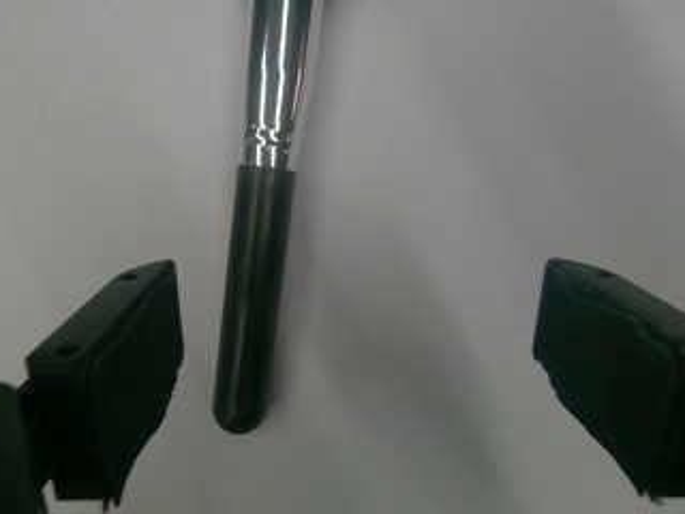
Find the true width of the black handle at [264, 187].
1.6 cm

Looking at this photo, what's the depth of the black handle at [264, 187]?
13.1 cm

